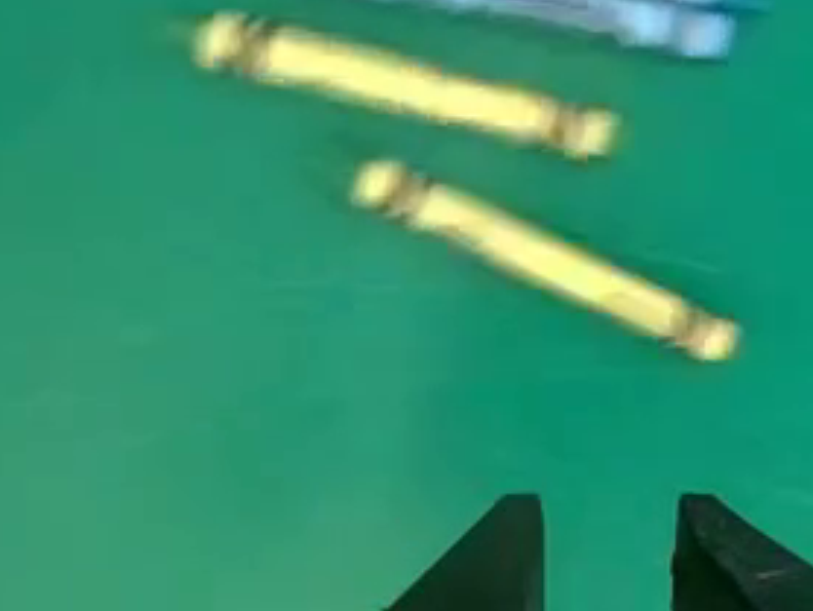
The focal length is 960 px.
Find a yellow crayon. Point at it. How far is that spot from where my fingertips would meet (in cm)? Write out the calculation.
Where the fingertips would meet: at (623, 552), depth ≈ 10.9 cm
Yellow crayon: at (396, 191), depth ≈ 18.4 cm
Forward = object depth - fingertip depth = 18.4 - 10.9 = 7.5 cm
Right of the fingertips ≈ -3.6 cm
Down from the fingertips ≈ -5.7 cm
Total distance = sqrt(forward^2 + right^2 + down^2) = sqrt(7.5^2 + (-3.6)^2 + (-5.7)^2) = 10.1 cm
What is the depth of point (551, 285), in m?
0.188
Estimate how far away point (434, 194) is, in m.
0.185
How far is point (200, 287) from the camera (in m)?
0.186
